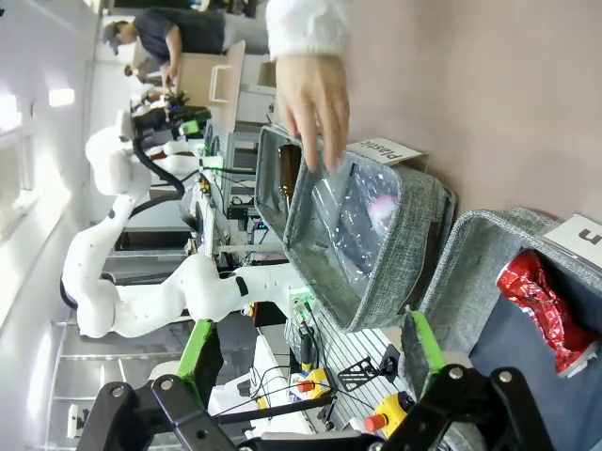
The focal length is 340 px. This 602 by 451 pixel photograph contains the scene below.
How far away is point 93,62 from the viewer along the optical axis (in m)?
4.14

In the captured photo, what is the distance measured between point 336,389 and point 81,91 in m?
5.06

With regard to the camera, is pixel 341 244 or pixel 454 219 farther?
pixel 341 244

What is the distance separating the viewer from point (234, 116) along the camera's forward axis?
7.013 feet

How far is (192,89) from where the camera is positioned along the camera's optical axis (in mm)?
2257

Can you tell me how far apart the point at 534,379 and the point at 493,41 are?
38.3cm

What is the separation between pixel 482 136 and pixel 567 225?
0.16 metres

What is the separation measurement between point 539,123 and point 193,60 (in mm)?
2437

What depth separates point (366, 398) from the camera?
31.26 inches

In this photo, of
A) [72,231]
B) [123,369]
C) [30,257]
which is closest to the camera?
[30,257]

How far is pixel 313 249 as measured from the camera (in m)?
0.66

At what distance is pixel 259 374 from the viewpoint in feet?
4.07

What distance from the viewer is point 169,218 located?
208.87 inches

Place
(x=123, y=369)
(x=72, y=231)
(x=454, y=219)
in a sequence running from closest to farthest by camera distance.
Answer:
(x=454, y=219)
(x=123, y=369)
(x=72, y=231)

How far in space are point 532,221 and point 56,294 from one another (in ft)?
14.20

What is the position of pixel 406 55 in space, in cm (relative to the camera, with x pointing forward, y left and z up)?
(46.0, -16.2, 27.0)

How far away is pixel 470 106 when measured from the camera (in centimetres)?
36.5

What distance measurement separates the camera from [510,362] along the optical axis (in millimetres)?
307

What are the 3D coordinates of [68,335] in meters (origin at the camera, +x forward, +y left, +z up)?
(3.257, 2.757, -1.231)

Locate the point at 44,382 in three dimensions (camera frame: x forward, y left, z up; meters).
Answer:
(2.445, 2.526, -1.487)

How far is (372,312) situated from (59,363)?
3964mm

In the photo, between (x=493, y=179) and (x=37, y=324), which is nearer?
(x=493, y=179)

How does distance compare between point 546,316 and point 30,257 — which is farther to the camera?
point 30,257
